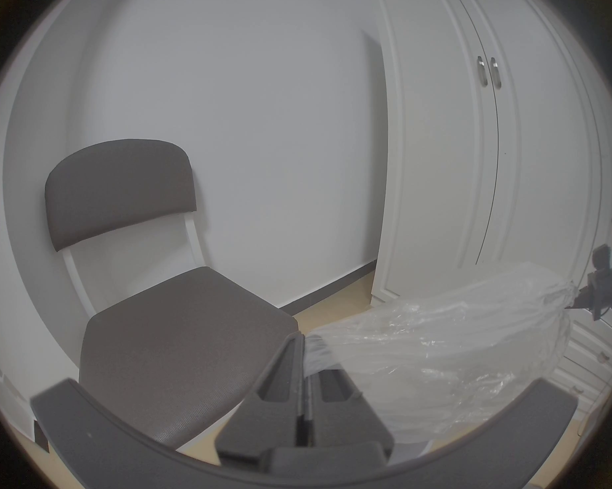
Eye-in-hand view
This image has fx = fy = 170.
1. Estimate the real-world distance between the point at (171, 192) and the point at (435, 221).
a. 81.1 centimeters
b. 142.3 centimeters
a. 81.1 centimeters
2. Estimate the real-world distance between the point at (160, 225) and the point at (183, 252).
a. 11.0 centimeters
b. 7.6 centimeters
a. 11.0 centimeters
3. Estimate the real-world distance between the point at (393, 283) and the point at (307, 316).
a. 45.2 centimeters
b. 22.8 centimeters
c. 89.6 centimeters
a. 45.2 centimeters
